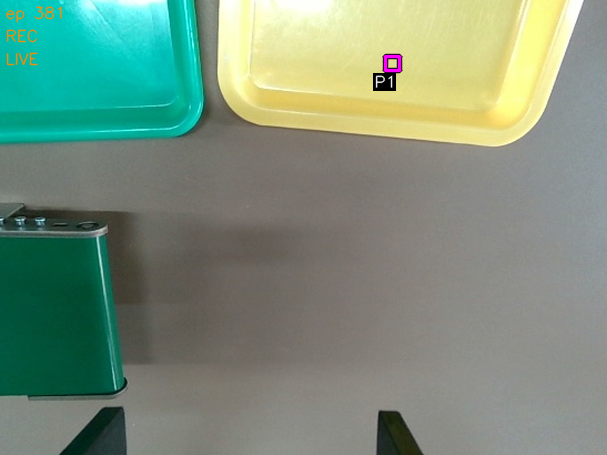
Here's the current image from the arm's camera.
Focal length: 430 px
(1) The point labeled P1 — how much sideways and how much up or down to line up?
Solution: Right: 10.1 cm, up: 20.0 cm
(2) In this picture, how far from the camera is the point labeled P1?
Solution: 34.6 cm
